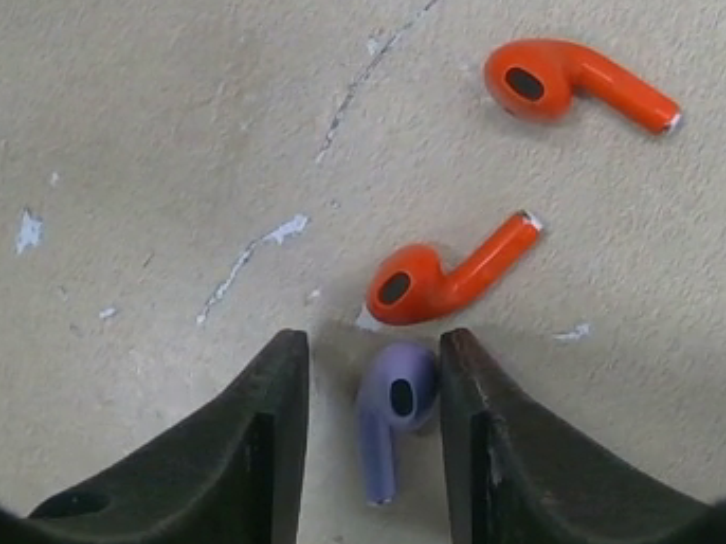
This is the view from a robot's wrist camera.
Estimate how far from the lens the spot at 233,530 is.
That's 7.6 centimeters.

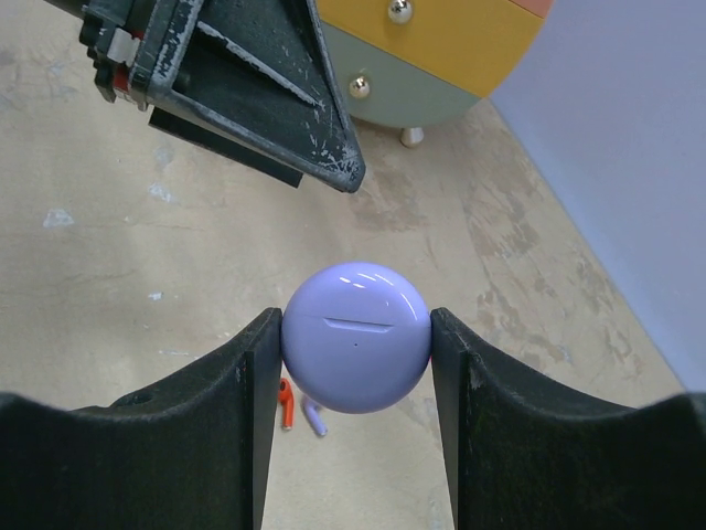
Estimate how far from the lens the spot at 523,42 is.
That's 35.7 centimeters.

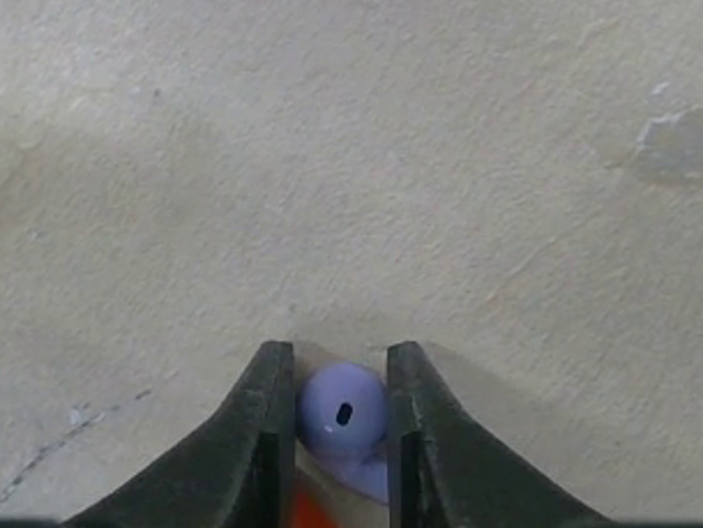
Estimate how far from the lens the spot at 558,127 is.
That's 15.0 centimeters.

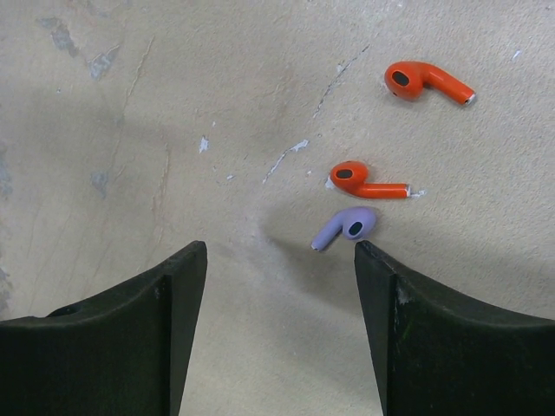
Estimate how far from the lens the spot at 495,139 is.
That's 12.6 centimeters.

